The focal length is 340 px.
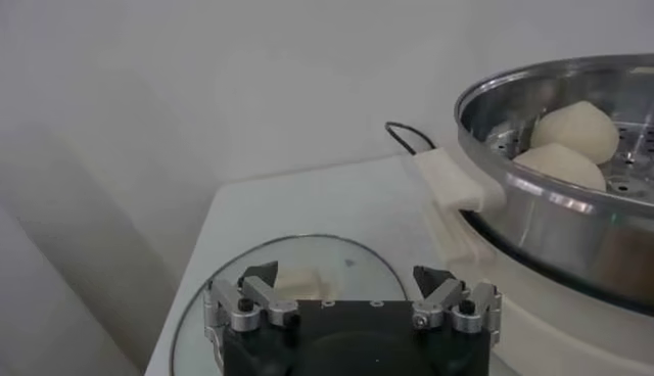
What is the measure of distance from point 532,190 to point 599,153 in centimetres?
16.7

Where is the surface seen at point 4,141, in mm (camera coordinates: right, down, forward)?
(-581, -86, 597)

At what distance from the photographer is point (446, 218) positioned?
0.309m

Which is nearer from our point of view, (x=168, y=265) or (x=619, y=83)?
(x=619, y=83)

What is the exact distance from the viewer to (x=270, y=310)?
15.4 centimetres

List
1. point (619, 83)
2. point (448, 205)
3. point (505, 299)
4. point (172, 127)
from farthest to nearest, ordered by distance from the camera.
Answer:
point (172, 127) → point (619, 83) → point (505, 299) → point (448, 205)

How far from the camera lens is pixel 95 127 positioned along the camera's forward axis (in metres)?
0.599

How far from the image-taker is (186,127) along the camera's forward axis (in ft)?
2.020

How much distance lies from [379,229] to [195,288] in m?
0.272

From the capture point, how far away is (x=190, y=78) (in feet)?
1.876

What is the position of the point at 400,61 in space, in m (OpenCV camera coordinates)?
(0.125, -0.224, 0.588)

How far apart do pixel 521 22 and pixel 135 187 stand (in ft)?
2.550

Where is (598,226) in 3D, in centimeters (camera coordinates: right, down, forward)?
(15.2, 2.1, 18.8)

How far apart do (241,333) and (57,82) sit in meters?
0.631

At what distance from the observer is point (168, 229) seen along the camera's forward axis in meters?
0.726

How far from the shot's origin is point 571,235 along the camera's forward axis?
0.202 m

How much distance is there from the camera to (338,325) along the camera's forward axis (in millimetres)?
151

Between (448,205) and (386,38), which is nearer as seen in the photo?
(448,205)

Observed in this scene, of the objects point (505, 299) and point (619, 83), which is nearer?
point (505, 299)

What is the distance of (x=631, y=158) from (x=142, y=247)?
843mm

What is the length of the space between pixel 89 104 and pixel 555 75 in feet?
2.285

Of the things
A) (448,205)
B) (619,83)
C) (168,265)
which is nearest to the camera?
(448,205)

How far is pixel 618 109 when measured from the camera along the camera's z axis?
0.361 meters
